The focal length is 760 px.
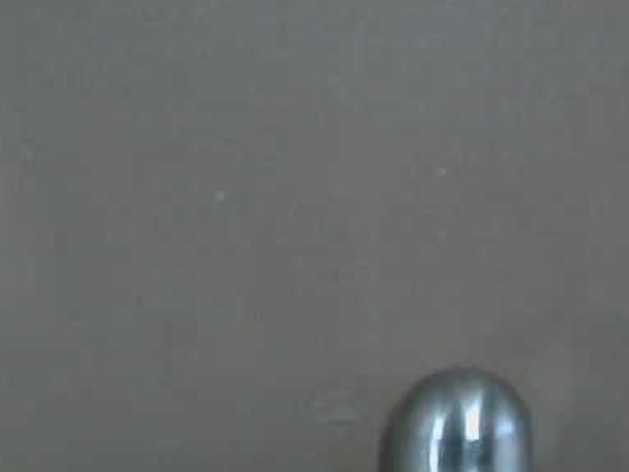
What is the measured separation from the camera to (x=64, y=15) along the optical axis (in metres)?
0.137

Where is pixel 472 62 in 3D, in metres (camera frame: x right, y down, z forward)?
(0.028, -0.031, 0.133)

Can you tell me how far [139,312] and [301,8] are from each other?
6.2 cm

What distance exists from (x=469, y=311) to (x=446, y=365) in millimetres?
11

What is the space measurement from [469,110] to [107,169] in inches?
2.57

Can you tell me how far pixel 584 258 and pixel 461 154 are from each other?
0.030 m

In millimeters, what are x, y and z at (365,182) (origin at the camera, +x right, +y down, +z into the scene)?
(9, -10, 137)

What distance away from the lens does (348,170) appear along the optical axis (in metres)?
0.137

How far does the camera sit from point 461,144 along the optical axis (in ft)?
0.443

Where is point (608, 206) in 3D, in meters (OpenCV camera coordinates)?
(0.054, -0.006, 0.135)

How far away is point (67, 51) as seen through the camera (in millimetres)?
137

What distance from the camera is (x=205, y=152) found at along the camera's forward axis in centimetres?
13.8

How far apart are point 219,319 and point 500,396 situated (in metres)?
0.055

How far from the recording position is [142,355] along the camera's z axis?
0.470ft

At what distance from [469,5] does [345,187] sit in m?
0.038

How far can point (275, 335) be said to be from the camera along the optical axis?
0.464ft

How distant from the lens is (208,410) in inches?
5.67

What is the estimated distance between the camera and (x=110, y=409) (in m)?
0.145
